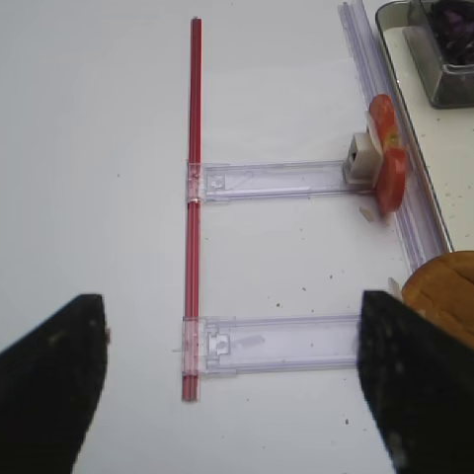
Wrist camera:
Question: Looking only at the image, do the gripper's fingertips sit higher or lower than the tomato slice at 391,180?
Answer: Lower

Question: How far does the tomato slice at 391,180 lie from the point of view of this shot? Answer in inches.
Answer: 13.5 in

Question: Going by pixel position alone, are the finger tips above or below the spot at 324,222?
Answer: Below

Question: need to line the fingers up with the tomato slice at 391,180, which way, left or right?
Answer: Right

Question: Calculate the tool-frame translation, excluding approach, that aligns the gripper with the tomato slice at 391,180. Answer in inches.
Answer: 4.6 in to the right, 1.3 in down

